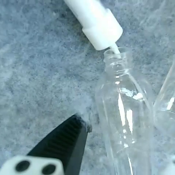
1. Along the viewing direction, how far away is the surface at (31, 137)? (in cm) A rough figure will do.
Looks like 15 cm.
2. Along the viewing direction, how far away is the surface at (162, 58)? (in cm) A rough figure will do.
Looks like 11 cm.
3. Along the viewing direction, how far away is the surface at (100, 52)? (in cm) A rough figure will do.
Looks like 11 cm.
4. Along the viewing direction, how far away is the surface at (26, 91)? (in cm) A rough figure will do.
Looks like 13 cm.
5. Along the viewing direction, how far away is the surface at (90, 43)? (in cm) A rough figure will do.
Looks like 11 cm.
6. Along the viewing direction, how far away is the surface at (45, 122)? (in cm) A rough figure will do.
Looks like 14 cm.
